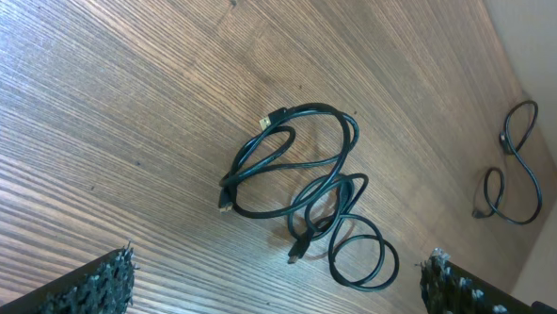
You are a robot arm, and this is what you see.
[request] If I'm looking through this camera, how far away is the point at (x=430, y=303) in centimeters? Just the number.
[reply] 9.0
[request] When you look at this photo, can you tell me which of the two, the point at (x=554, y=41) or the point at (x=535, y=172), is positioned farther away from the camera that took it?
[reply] point at (x=535, y=172)
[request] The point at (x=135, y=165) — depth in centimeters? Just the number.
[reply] 26.9
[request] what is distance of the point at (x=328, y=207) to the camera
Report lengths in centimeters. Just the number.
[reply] 39.4
